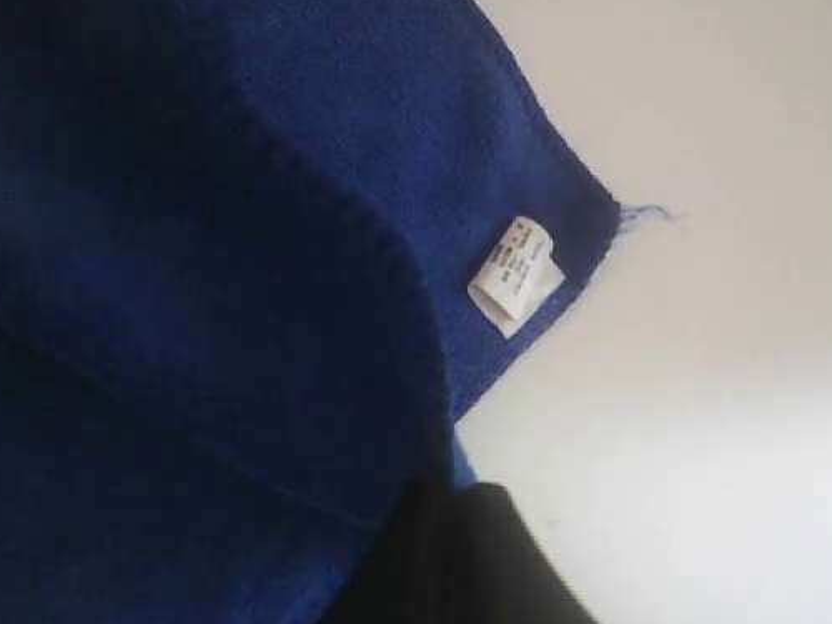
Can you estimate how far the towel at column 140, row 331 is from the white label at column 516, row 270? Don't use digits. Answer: Nine centimetres
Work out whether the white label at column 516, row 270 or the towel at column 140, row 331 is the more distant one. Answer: The white label
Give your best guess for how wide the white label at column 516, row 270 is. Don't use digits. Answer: Two centimetres
